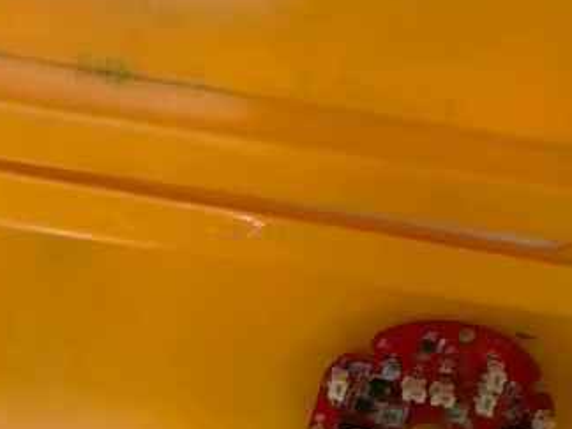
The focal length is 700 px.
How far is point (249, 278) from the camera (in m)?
0.255
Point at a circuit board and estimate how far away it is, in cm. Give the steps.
Position in the image: (429, 406)
Edge pixels: (311, 417), (553, 417)
Apparent span = 553 - 311 = 242 px
Real span ≈ 9.2 cm
Distance = focal length · real span / apparent span = 700 · 9.2 / 242 = 26.6 cm
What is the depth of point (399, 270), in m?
0.193
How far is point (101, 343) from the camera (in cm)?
25.5
